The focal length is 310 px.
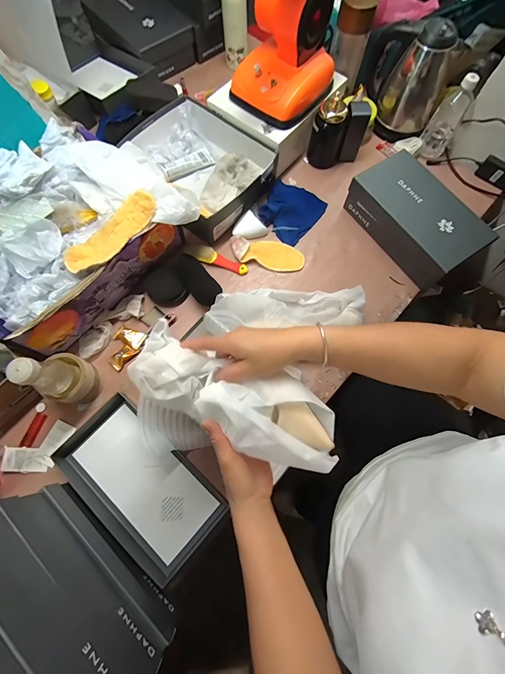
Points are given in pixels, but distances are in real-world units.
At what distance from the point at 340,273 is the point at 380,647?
0.643 m

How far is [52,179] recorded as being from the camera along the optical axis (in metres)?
0.592

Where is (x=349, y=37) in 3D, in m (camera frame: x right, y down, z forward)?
(0.232, -0.718, 0.737)

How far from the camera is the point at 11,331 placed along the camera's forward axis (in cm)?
54.2

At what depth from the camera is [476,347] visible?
0.327 meters

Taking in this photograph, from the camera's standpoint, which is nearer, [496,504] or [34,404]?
[496,504]

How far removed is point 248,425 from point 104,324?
18.35 inches

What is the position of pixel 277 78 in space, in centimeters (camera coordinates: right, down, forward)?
(5.5, -56.7, 67.6)

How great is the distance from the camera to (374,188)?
2.246ft

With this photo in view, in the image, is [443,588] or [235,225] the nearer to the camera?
[443,588]

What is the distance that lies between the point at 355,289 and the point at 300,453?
0.391m

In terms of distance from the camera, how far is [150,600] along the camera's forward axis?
476 millimetres

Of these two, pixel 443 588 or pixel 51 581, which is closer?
pixel 443 588

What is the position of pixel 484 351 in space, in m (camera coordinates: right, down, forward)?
(0.243, 0.015, 0.322)

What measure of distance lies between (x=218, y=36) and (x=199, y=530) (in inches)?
49.95

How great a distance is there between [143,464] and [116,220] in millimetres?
474

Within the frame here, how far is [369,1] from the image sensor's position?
67.7cm

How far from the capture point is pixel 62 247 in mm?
572

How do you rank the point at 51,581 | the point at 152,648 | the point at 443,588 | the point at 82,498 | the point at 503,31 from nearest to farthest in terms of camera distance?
1. the point at 443,588
2. the point at 51,581
3. the point at 152,648
4. the point at 82,498
5. the point at 503,31

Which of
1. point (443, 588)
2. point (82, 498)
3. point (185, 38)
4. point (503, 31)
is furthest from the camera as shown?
point (185, 38)

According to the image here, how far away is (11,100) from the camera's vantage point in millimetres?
567

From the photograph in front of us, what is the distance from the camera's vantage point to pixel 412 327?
358mm

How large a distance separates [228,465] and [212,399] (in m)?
0.087
